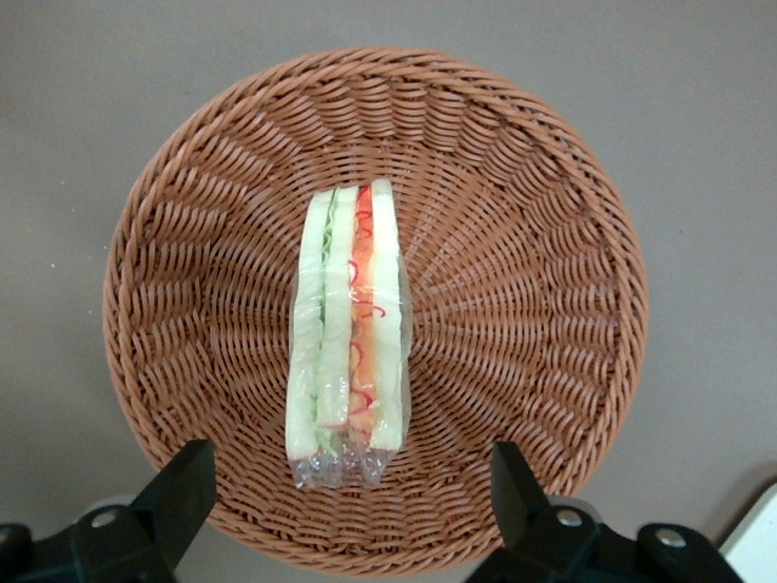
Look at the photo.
<question>Determine whether the sandwich @ x=349, y=333 is within 3 cm of the end-effector fingertips.</question>
<answer>No</answer>
<question>From the gripper's perspective, how far above or below its aim is the basket @ x=510, y=304, in centimeters? No need to be exact. Reply in plain English.</question>
<answer>According to the wrist camera, the basket @ x=510, y=304 sits relative to the claw's center line at 3 cm up.</answer>
<question>Where does the basket @ x=510, y=304 sit laterally compared with the fingertips, in centimeters? No need to be exact. Reply in plain English.</question>
<answer>Lining my fingers up with the basket @ x=510, y=304 takes a sideways move of 9 cm to the right.</answer>
